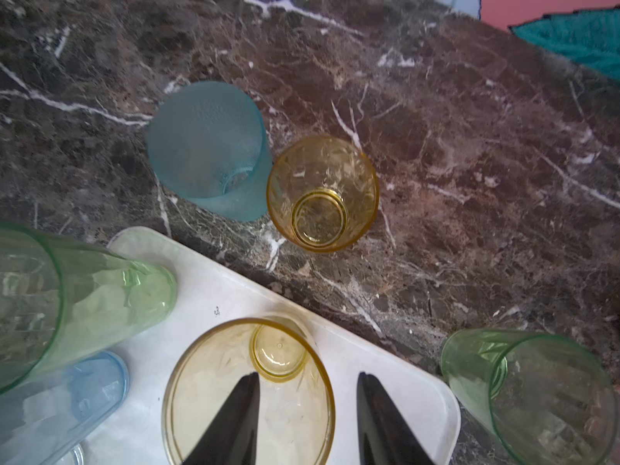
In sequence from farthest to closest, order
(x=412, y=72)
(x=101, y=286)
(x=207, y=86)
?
(x=412, y=72), (x=207, y=86), (x=101, y=286)

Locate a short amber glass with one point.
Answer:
(322, 193)

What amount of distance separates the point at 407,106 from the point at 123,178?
33.0 centimetres

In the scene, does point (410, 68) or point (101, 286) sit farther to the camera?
point (410, 68)

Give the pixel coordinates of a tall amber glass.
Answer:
[292,407]

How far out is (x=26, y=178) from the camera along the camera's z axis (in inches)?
11.51

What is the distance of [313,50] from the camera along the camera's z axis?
31.6 centimetres

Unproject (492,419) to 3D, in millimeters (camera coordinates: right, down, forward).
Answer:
(119, 115, 170)

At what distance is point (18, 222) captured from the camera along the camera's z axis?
0.933 ft

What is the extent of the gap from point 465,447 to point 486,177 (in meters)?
0.257

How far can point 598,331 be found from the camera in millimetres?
265

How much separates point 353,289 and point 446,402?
13.1 centimetres

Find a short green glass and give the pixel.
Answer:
[533, 394]

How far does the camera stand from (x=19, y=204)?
0.288 meters

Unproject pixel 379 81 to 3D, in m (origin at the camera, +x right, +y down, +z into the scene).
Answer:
(0.081, -0.164, 0.310)

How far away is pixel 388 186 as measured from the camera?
0.951ft

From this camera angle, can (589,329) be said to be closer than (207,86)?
No

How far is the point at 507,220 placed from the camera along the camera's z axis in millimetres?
284

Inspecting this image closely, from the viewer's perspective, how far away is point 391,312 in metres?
0.269

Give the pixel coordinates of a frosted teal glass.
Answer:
(210, 148)

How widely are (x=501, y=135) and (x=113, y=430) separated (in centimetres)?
49.8
